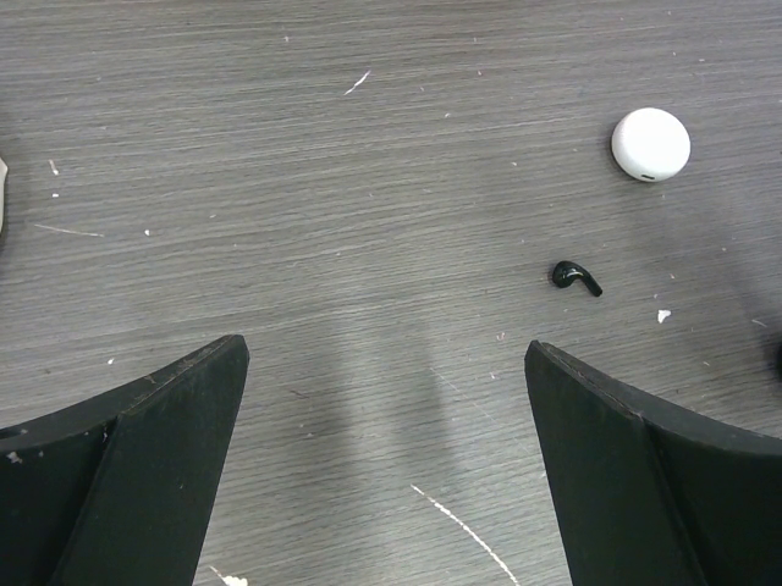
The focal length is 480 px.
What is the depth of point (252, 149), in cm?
28.8
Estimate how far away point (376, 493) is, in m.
0.245
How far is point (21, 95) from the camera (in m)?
0.279
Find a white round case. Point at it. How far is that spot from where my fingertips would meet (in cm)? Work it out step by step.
Where the fingertips would meet: pixel (384, 349), depth ≈ 14.9 cm
White round case: pixel (650, 143), depth ≈ 30.2 cm
Forward = object depth - fingertip depth = 30.2 - 14.9 = 15.3 cm
Right of the fingertips ≈ 16.7 cm
Down from the fingertips ≈ -11.4 cm
Total distance = √(forward² + right² + down²) = √(15.3² + 16.7² + (-11.4)²) = 25.4 cm
